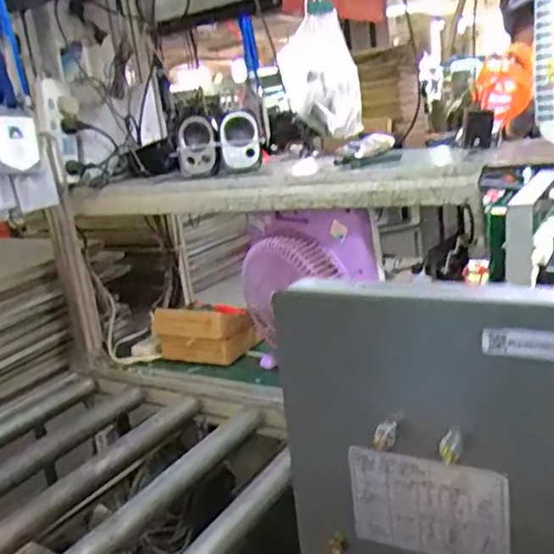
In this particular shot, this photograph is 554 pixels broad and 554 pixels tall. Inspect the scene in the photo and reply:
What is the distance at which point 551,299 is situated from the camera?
25.3 centimetres

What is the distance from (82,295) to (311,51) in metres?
0.704

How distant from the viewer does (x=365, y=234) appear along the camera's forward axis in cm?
100.5

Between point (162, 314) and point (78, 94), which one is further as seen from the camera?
point (162, 314)

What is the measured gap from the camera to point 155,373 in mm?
1329

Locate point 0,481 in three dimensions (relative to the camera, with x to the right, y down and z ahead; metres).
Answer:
(-0.477, 0.352, 1.047)

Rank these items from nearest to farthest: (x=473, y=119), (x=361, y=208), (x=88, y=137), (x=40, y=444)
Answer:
(x=473, y=119), (x=361, y=208), (x=40, y=444), (x=88, y=137)

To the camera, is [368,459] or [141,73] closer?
[368,459]

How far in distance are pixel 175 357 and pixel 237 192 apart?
0.470 meters

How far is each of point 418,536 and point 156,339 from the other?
1.161 meters

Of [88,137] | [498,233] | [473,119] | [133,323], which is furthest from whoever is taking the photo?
[133,323]

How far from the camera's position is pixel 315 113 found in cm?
124.6

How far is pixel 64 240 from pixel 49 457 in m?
0.441

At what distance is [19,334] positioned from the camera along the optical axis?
4.556 ft

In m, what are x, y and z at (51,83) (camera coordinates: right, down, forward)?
(-0.411, -0.352, 1.106)

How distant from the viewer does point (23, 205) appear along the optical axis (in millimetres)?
1086

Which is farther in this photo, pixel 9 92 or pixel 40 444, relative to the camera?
pixel 40 444

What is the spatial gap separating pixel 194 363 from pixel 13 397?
422mm

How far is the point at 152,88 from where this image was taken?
140.5 cm

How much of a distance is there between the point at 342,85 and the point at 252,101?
473 mm

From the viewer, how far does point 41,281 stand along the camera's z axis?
1.434 meters

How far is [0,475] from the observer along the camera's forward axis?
1053mm

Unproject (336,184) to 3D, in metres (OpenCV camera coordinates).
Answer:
(0.094, -0.146, 0.960)
